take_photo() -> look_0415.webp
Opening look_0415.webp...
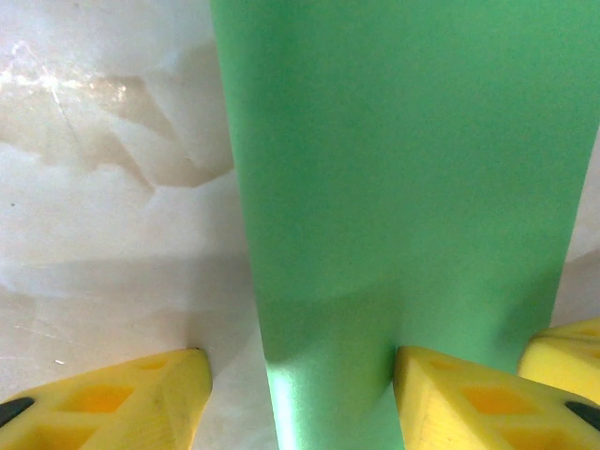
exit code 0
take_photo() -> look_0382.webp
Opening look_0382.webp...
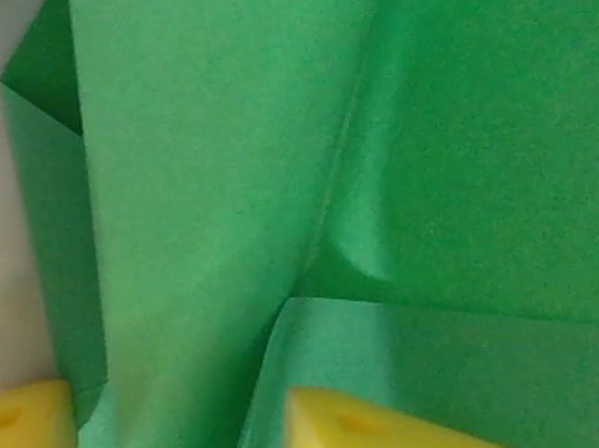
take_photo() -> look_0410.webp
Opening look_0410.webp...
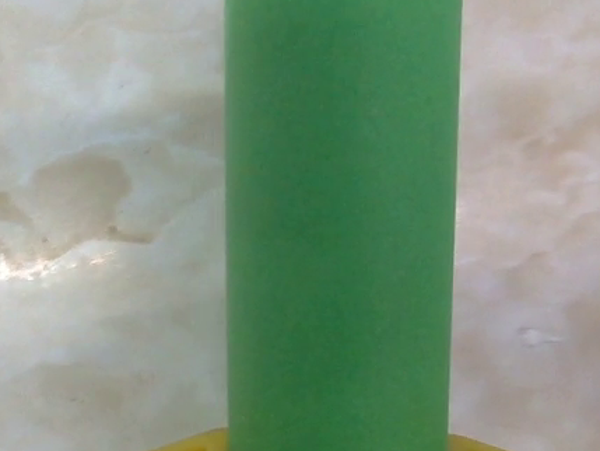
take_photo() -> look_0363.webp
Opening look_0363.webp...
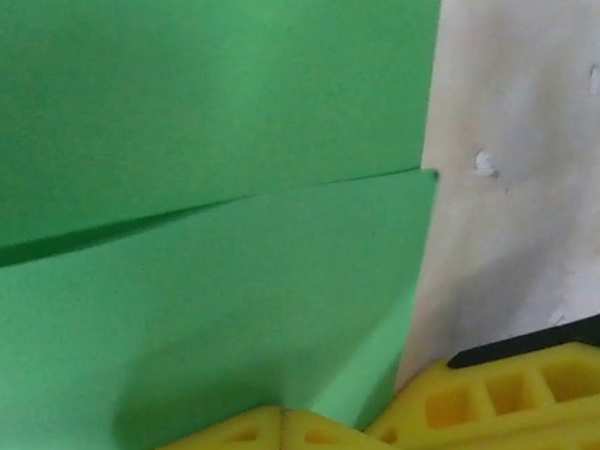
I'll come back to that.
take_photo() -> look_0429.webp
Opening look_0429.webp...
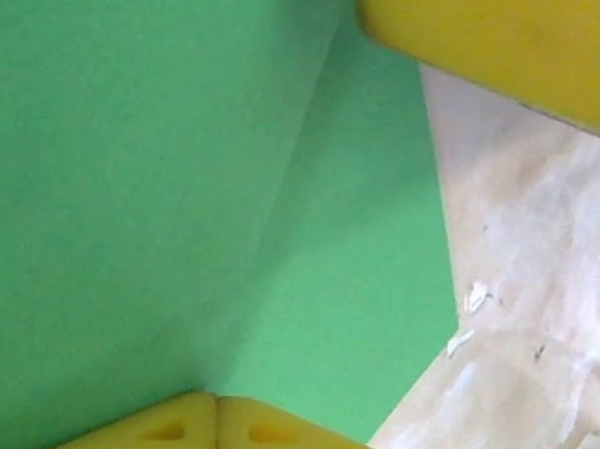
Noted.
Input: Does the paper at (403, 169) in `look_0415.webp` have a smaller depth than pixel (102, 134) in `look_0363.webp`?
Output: No.
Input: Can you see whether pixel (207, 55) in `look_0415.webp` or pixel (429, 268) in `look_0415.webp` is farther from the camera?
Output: Pixel (429, 268) in `look_0415.webp`.
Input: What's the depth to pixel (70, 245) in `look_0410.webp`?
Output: 156 mm.
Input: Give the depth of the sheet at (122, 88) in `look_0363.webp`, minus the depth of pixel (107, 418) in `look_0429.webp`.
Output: -26 mm.
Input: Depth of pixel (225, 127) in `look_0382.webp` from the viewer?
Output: 77 mm.
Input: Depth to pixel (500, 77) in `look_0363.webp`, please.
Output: 111 mm.
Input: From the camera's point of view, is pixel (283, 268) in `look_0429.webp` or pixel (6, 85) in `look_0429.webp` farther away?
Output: Pixel (283, 268) in `look_0429.webp`.
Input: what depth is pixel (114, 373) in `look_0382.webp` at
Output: 82 mm.
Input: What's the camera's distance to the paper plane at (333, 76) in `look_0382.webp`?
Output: 86 mm.
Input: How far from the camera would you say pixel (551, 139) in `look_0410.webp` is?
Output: 192 mm.
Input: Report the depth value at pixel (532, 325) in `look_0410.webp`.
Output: 191 mm.
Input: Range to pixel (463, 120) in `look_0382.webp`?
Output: 93 mm.
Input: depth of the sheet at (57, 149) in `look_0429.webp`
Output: 68 mm.
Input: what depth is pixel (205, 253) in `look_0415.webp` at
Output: 79 mm.
